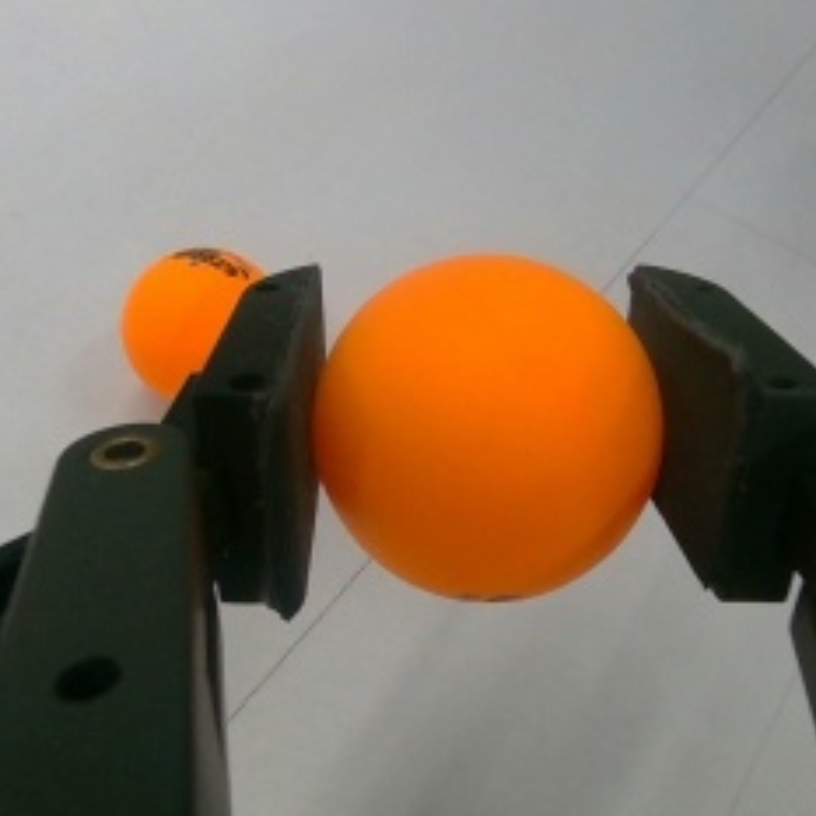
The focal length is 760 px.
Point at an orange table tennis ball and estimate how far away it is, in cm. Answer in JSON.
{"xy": [194, 281], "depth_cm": 17.6}
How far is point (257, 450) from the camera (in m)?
0.08
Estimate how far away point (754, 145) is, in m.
0.28
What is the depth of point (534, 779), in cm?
15.5
